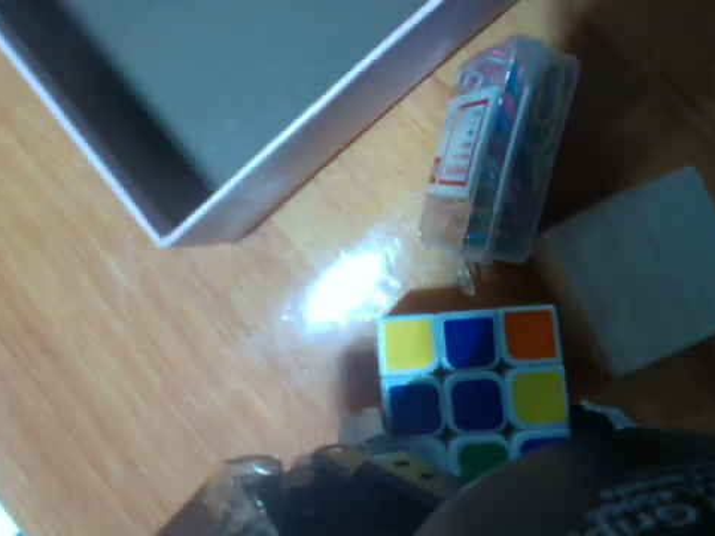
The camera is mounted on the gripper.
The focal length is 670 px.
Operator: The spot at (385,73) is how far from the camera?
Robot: Close to 8.2 inches.
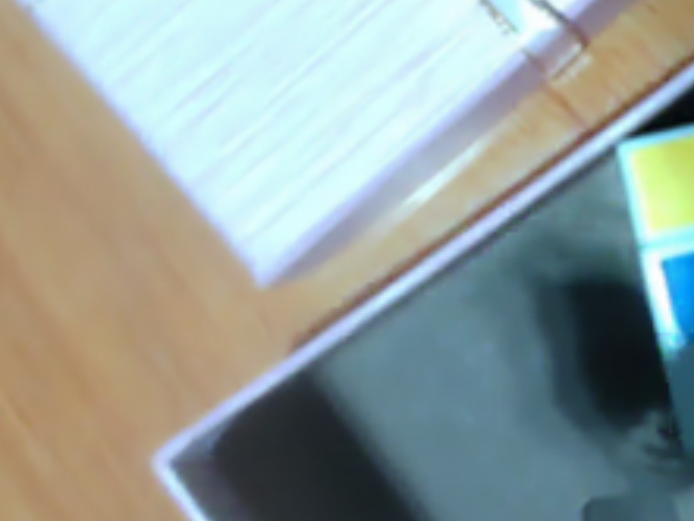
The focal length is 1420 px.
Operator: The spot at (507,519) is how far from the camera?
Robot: Close to 11.8 inches.
